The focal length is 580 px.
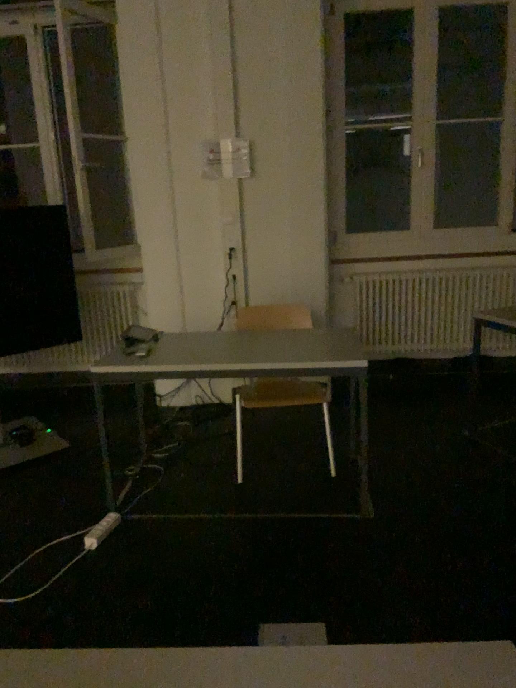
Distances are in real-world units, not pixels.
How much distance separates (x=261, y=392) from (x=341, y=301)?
1582 millimetres

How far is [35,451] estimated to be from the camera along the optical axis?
3.36m

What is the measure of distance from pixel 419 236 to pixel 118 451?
2551 mm

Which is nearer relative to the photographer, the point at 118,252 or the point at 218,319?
the point at 218,319

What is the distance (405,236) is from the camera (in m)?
4.18

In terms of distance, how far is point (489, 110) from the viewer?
13.0 feet

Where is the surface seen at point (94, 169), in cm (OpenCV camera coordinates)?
(-117, -120, 414)

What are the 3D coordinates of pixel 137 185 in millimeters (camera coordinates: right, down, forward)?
(-757, -955, 3639)

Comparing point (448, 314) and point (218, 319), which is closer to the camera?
point (218, 319)

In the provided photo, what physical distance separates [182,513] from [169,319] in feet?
4.92

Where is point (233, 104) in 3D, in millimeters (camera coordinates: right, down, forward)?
(-141, -1414, 3514)

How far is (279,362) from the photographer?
2.51 metres

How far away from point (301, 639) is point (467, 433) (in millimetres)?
1839

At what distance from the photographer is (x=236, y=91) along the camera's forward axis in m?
3.49

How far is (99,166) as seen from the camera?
4125mm

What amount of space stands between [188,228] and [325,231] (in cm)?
88

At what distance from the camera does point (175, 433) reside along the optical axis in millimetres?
3572

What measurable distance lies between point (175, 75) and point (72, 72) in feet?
3.20

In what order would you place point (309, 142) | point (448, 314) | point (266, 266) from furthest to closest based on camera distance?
point (448, 314) > point (266, 266) > point (309, 142)

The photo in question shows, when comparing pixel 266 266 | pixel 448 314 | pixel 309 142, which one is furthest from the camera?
pixel 448 314

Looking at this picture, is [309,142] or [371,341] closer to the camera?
[309,142]

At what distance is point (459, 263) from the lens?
4117mm

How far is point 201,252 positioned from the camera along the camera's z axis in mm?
3760
